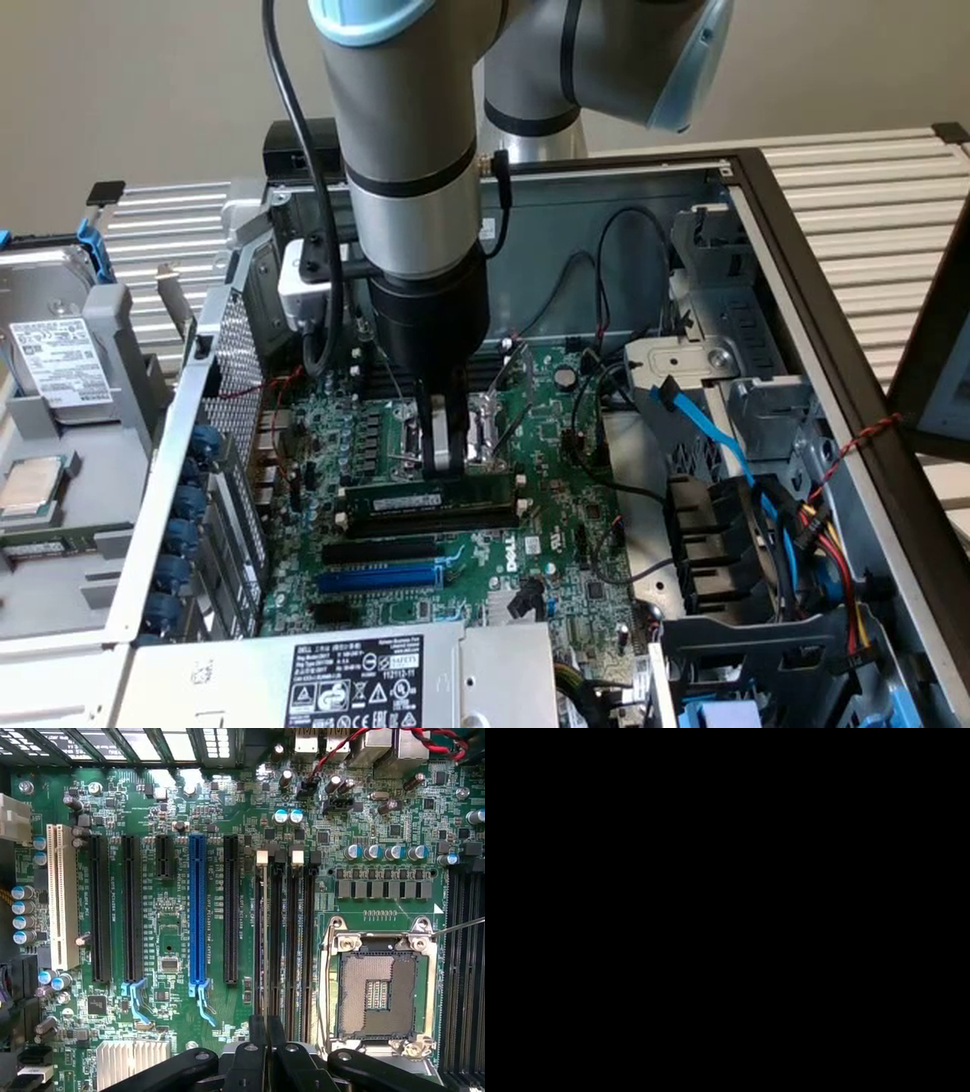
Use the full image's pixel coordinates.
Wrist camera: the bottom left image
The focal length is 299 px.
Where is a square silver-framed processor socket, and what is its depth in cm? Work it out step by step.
Position in the image: (377, 985)
Endpoints: (318, 987), (434, 988)
Apparent size = √((434 - 318)² + (988 - 987)²) = 116 px
Physical size ≈ 7.8 cm
Depth = focal length × physical size / apparent size = 299 × 7.8 / 116 = 20.1 cm
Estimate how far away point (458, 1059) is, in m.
0.197
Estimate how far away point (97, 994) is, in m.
0.193
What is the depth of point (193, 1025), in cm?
19.5
